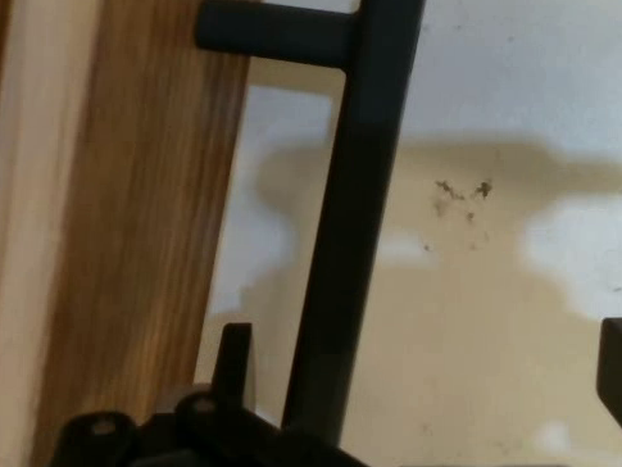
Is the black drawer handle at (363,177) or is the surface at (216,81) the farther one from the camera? the surface at (216,81)
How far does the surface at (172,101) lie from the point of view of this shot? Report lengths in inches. approximately 7.7 inches
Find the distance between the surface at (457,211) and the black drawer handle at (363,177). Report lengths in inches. approximately 2.8 inches
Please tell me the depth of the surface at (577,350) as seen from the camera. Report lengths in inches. approximately 9.7 inches
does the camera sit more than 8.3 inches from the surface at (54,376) no
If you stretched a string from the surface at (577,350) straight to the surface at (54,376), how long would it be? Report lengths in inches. approximately 6.3 inches
